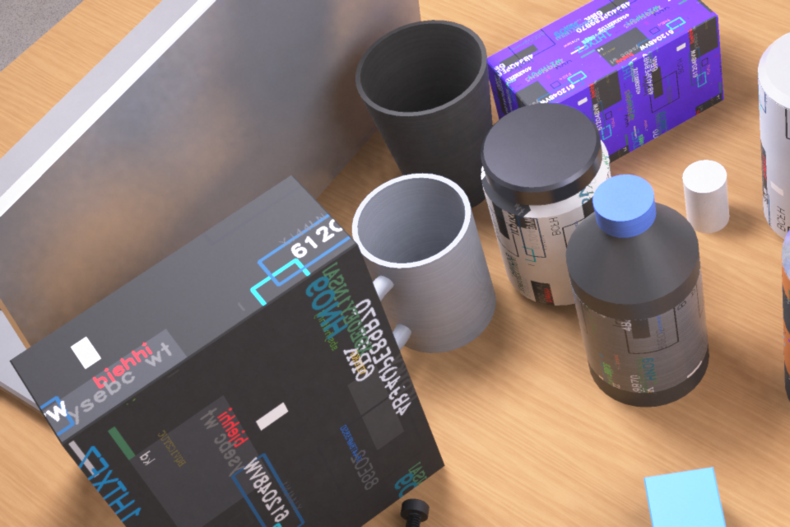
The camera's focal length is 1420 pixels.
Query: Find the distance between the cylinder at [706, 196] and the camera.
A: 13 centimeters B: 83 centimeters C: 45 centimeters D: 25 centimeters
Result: B
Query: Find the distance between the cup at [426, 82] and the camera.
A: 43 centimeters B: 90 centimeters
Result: B
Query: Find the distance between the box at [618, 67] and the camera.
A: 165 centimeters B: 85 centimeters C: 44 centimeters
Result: B
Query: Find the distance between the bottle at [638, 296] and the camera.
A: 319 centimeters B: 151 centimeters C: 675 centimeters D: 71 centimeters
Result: D
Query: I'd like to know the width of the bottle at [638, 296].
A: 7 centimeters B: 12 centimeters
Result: A
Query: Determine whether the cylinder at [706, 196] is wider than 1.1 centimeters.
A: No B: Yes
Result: B
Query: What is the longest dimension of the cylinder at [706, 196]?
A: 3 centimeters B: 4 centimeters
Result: B
